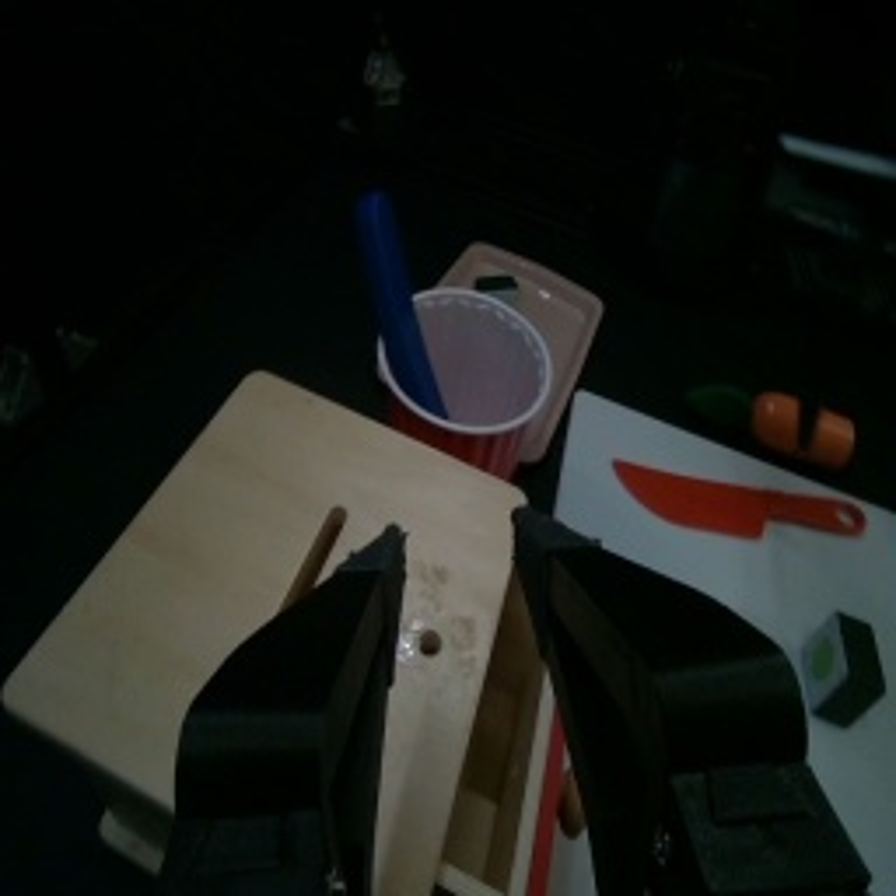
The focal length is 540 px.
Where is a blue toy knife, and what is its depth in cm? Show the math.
Location: (393, 281)
Opposite edges: (376, 312), (410, 304)
Apparent size = sqrt((410 - 376)**2 + (312 - 304)**2) = 35 px
True size ~ 1.9 cm
Distance from the camera = focal length * true size / apparent size = 540 * 1.9 / 35 = 29.3 cm
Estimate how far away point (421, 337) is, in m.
0.306
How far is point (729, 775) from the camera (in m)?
0.071
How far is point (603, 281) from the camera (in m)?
0.571
